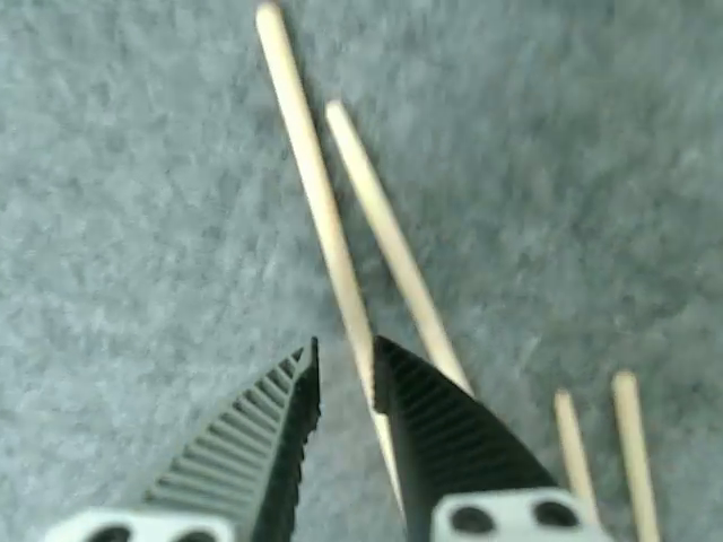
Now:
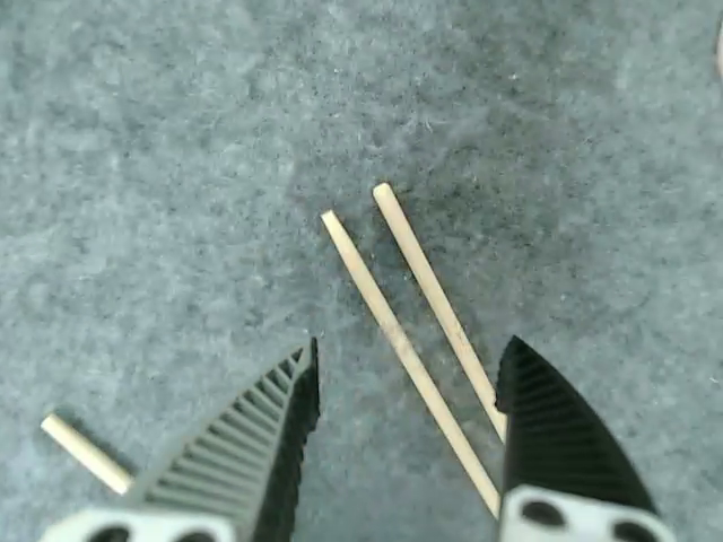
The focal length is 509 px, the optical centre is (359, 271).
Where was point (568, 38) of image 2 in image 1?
out of view
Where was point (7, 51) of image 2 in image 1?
[265, 178]
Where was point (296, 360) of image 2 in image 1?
on the gripper
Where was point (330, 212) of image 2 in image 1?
[564, 392]
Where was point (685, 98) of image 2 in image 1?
out of view
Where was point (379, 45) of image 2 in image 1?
[669, 227]
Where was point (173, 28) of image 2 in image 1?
[451, 181]
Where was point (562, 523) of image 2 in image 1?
on the gripper
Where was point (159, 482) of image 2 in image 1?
on the gripper
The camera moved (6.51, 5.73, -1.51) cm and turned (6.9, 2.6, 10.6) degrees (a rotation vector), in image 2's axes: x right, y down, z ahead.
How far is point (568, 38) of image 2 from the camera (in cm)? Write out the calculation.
Match in image 1: out of view, so can't triangulate
Depth by eye ≈ 15.7 cm
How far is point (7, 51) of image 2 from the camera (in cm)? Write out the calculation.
Match in image 1: (265, 178)
Lens distortion: small
With the camera's turn undone = (265, 178) rotated by (-6.9, -2.6, -10.6) degrees = (232, 260)
Disparity in x = 232 - 7 = 225 px
Pixels from centre = 232 - 359 = -127 px
Depth = (focal length * move right - pixels from centre * move ahead) / disparity = (509 * 6.51 - (-127) * (-1.51)) / 225 = (3313.59 - 191.77) / 225 = 3121.82 / 225 = 13.9 cm
